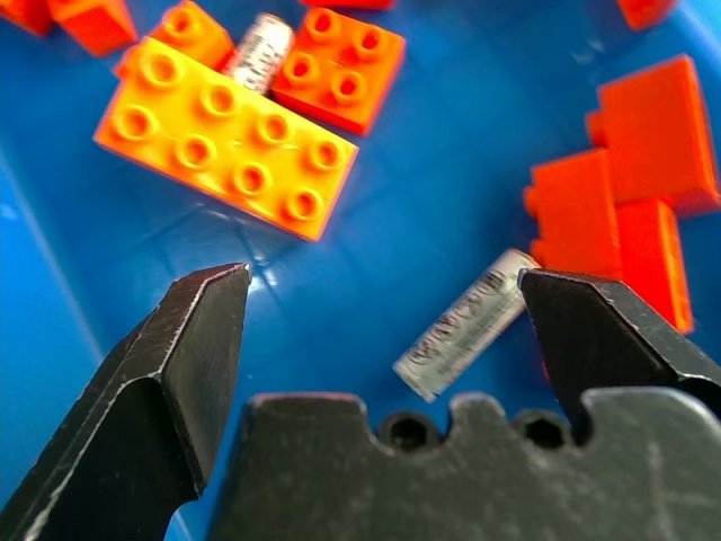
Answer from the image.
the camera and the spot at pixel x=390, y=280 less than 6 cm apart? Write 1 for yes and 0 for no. 0
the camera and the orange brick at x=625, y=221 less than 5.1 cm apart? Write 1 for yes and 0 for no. 0
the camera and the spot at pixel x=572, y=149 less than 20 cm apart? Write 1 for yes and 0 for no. 1
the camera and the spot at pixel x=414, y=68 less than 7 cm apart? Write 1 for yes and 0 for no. 0
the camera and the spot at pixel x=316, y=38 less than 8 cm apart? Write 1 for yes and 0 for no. 0
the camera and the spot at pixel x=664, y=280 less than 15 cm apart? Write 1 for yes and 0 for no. 1
